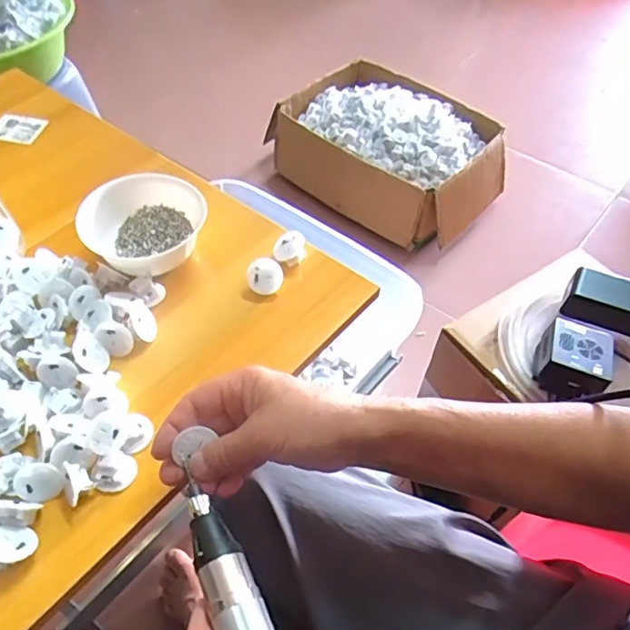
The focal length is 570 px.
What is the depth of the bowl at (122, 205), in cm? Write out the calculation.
Opposite edges: (75, 218), (206, 218)
Physical size ≈ 12.8 cm
Size in pixels = 206 - 75 = 131 px
Distance from the camera = focal length * physical size / size in pixels = 570 * 12.8 / 131 = 55.7 cm
